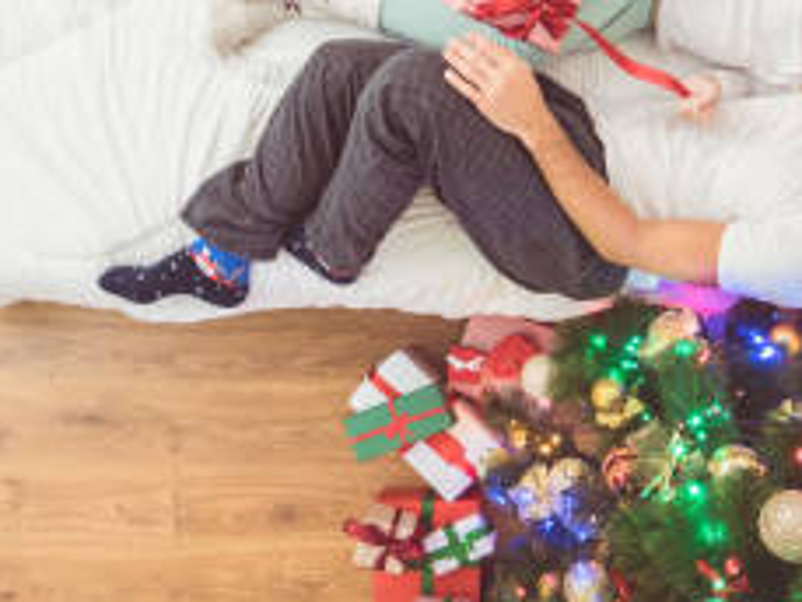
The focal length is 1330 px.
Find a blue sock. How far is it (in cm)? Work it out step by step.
Location: (183, 278)
Edge pixels: (99, 281), (246, 274)
Apparent size = √((246 − 99)² + (281 − 274)²) = 147 px
Physical size ≈ 22.8 cm
Distance from the camera = focal length × physical size ÷ apparent size = 1330 × 22.8 ÷ 147 = 206.3 cm
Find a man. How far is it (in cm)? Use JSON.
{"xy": [593, 176], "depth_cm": 199.3}
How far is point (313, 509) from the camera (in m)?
2.612
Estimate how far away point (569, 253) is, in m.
2.023
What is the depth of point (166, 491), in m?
2.608
